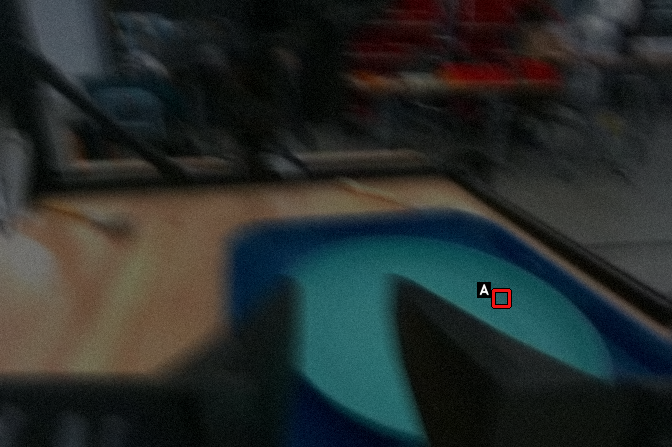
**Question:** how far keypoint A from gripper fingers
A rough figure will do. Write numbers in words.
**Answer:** thirty-two centimetres

